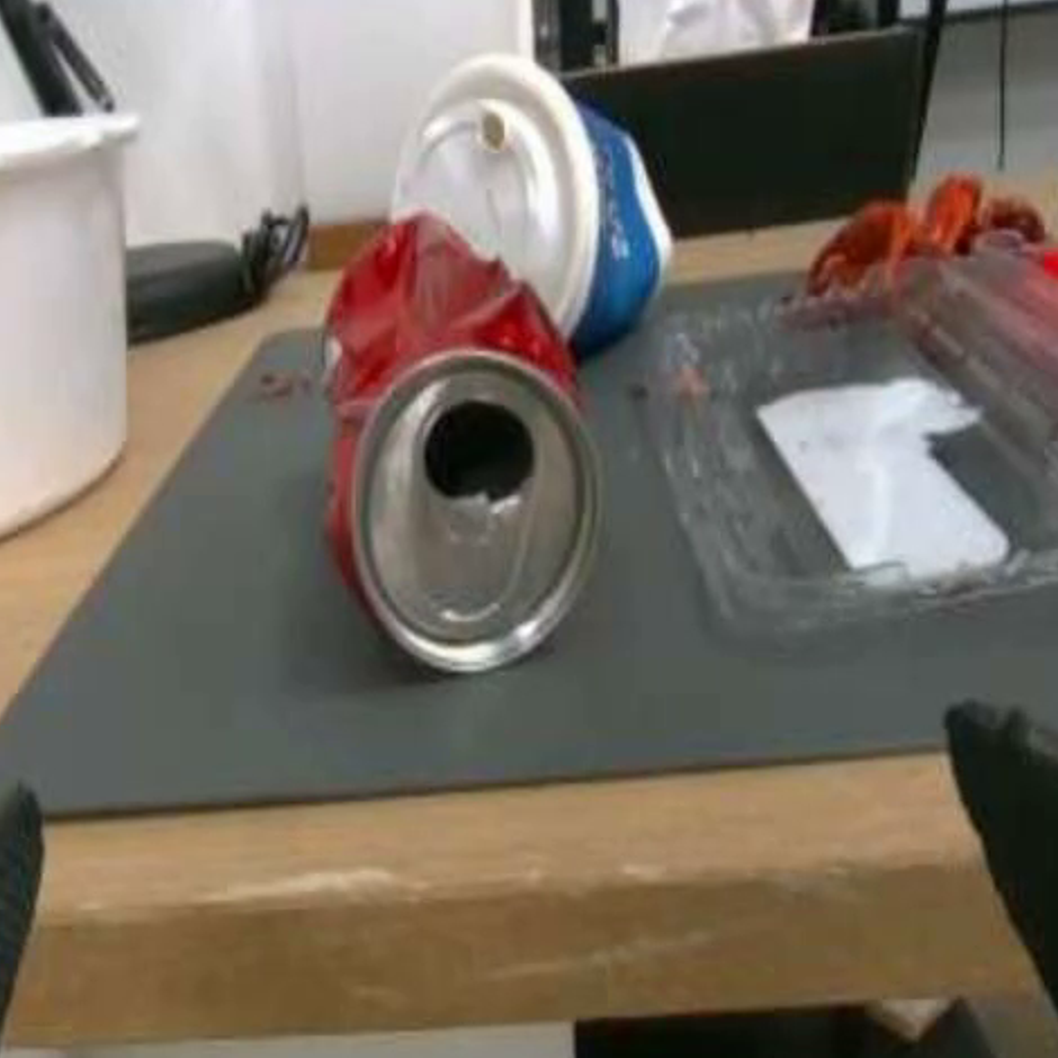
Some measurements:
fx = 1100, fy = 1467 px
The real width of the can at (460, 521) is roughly 5.5cm.
